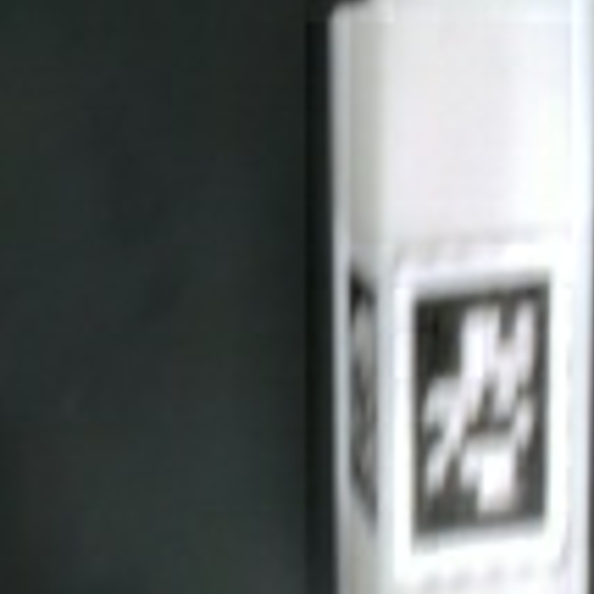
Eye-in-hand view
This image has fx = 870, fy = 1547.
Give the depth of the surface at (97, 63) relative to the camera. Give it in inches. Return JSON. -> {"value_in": 5.4}
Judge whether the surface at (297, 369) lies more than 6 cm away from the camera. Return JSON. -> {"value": true}
